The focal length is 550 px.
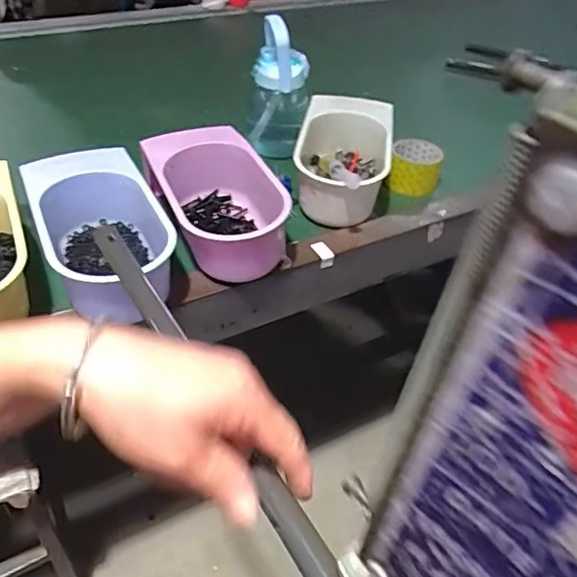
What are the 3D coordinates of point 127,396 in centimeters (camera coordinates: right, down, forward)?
(-7.8, 5.2, 26.7)

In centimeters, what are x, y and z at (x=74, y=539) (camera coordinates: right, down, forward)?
(-46.3, 54.0, 120.4)

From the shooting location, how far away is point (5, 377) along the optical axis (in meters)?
0.273

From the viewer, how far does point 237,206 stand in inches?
30.61

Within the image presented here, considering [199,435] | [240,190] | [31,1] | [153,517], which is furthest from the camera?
[153,517]

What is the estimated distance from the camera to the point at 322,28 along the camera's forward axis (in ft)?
3.973

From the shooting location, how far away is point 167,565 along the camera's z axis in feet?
3.908

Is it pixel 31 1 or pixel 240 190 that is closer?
pixel 240 190

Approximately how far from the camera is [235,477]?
28.8cm

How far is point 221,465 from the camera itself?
28.3 centimetres

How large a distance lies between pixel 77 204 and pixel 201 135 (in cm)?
19.5

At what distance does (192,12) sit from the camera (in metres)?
1.165

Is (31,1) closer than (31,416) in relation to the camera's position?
No

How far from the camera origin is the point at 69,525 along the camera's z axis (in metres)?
1.222

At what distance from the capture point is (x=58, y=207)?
0.684 m

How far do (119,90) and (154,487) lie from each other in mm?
881

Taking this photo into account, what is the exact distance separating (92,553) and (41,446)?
249 millimetres

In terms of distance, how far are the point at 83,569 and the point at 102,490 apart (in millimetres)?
157

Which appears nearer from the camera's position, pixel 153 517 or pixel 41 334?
pixel 41 334

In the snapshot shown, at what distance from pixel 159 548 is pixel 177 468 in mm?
1067

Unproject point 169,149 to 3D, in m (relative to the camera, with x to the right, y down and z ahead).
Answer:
(-0.164, -0.192, 0.750)

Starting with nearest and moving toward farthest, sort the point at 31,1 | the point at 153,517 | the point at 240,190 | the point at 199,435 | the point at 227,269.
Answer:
1. the point at 199,435
2. the point at 227,269
3. the point at 240,190
4. the point at 31,1
5. the point at 153,517
